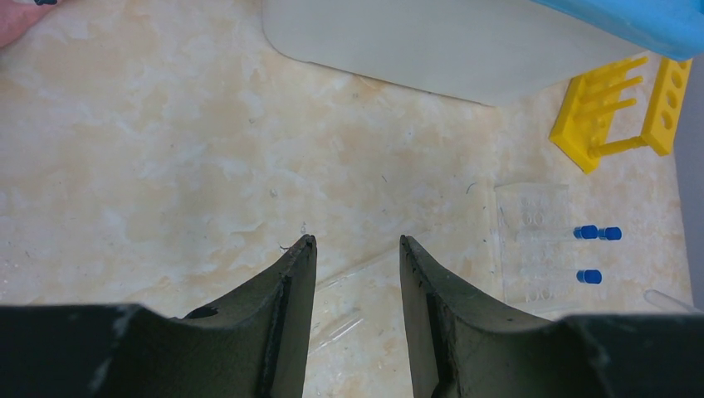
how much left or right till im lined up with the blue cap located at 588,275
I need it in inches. Right 8 inches
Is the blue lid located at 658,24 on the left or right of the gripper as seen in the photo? Right
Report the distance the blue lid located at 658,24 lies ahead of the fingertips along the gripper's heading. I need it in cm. About 14 centimetres
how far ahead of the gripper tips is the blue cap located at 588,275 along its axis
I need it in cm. About 7 centimetres
